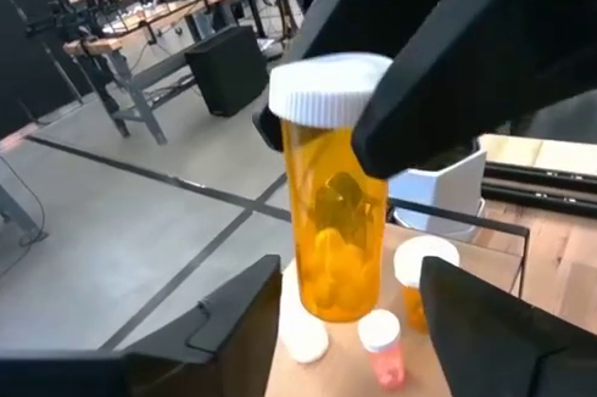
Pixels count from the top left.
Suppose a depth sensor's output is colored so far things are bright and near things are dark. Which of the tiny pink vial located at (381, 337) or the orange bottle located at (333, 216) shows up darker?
the orange bottle
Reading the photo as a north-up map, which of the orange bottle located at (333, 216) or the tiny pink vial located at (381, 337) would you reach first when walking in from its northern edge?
the orange bottle
